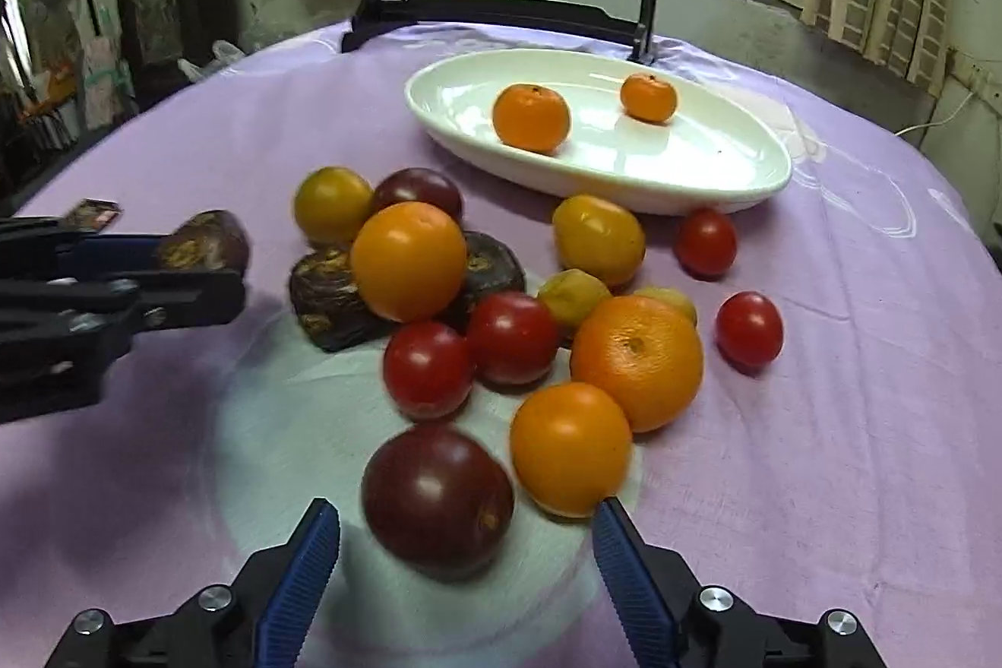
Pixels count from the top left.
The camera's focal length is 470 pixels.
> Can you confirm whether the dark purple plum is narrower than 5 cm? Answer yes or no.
Yes
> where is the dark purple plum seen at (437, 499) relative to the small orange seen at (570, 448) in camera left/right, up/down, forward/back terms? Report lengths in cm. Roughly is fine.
Left 3 cm, then down 1 cm, then back 2 cm
